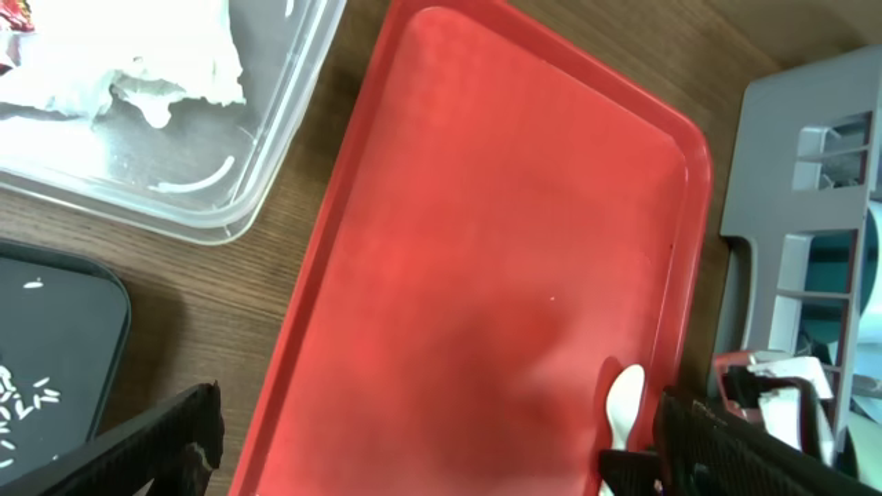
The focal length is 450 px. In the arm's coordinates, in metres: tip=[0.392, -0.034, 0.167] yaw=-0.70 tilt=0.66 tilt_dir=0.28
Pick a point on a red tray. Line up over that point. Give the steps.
Red tray: pixel (483, 248)
Spot straight below the gripper: (317, 328)
Gap right in the picture ≈ 0.107 m
Gap up in the picture ≈ 0.050 m
Picture right, in the arm's axes = (cos(yaw), sin(yaw)) = (cos(-0.70), sin(-0.70)) = (0.765, -0.644)
Picture up, in the arm's axes = (-sin(yaw), cos(yaw)) = (0.644, 0.765)
Move = gap right × picture right + gap up × picture up = 0.107 × (0.765, -0.644) + 0.050 × (0.644, 0.765) = (0.114, -0.031) m
Target = tip + move = (0.392, -0.034) + (0.114, -0.031) = (0.506, -0.065) m
Length of the move = √(0.114² + (-0.031)²) = 0.118 m
Lined up before moving (within 0.02 m)? 0.118 ≥ 0.02, so no
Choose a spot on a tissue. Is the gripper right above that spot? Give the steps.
Tissue: pixel (167, 69)
Spot straight below the gripper: (317, 328)
Gap right in the picture ≈ -0.077 m
Gap up in the picture ≈ 0.122 m
Picture right, in the arm's axes = (cos(yaw), sin(yaw)) = (cos(-0.70), sin(-0.70)) = (0.765, -0.644)
Picture up, in the arm's axes = (-sin(yaw), cos(yaw)) = (0.644, 0.765)
Move = gap right × picture right + gap up × picture up = -0.077 × (0.765, -0.644) + 0.122 × (0.644, 0.765) = (0.020, 0.143) m
Target = tip + move = (0.392, -0.034) + (0.020, 0.143) = (0.412, 0.109) m
Length of the move = √(0.020² + 0.143²) = 0.144 m
Lined up (within 0.02 m)? 0.144 ≥ 0.02, so no
